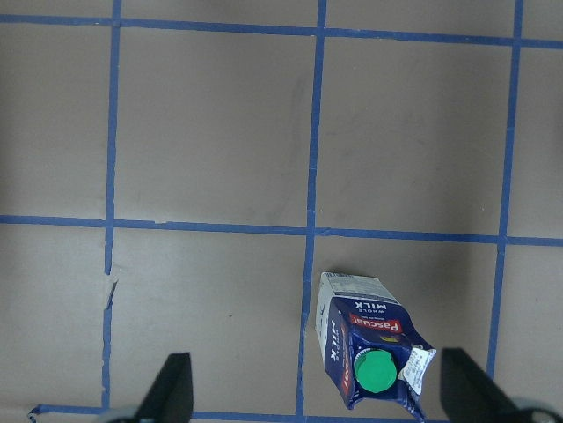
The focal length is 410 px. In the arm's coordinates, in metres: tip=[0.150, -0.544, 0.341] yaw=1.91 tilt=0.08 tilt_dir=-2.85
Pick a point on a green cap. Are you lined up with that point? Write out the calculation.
Green cap: at (374, 366)
Going straight down, the gripper lands at: (293, 256)
Gap right in the picture ≈ 0.056 m
Gap up in the picture ≈ -0.063 m
Picture right, in the arm's axes = (cos(yaw), sin(yaw)) = (cos(1.91), sin(1.91)) = (-0.333, 0.943)
Picture up, in the arm's axes = (-sin(yaw), cos(yaw)) = (-0.943, -0.333)
Move = gap right × picture right + gap up × picture up = 0.056 × (-0.333, 0.943) + (-0.063) × (-0.943, -0.333) = (0.041, 0.074) m
Target = tip + move = (0.150, -0.544) + (0.041, 0.074) = (0.191, -0.470) m
Distance to move = √(0.041² + 0.074²) = 0.085 m
Lined up (within 0.02 m)? 0.085 ≥ 0.02, so no
